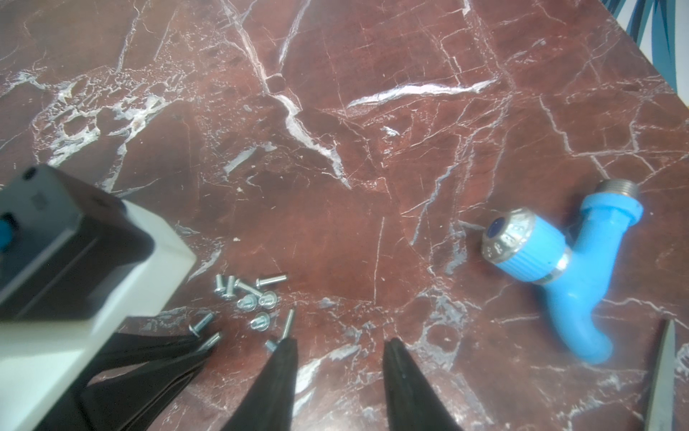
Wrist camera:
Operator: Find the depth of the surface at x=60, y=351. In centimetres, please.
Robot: Close to 6.9cm.
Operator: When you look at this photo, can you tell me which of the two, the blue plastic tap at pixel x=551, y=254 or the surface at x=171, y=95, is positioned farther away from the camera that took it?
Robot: Probably the surface at x=171, y=95.
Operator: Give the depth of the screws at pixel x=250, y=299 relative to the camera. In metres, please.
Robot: Somewhere near 0.180m.
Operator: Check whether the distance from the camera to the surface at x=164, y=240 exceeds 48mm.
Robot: Yes
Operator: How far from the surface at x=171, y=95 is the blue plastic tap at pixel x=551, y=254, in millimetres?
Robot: It's about 334mm.
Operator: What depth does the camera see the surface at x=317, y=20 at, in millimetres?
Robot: The depth is 251mm.
